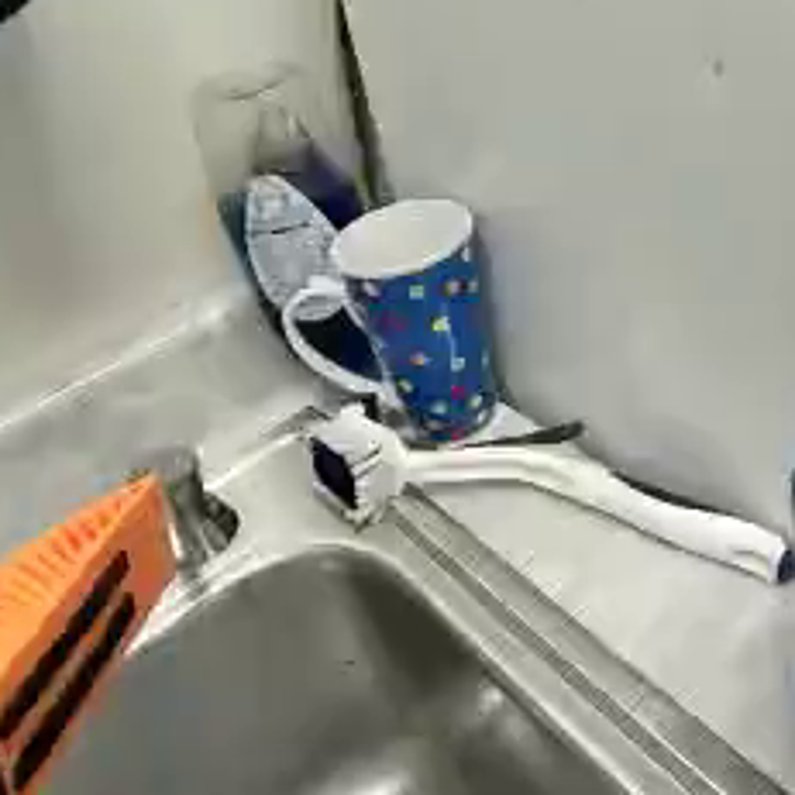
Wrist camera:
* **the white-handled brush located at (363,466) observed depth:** 48 cm.
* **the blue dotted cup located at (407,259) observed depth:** 48 cm.
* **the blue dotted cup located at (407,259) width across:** 13 cm.
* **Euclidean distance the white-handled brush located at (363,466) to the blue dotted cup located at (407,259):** 12 cm.
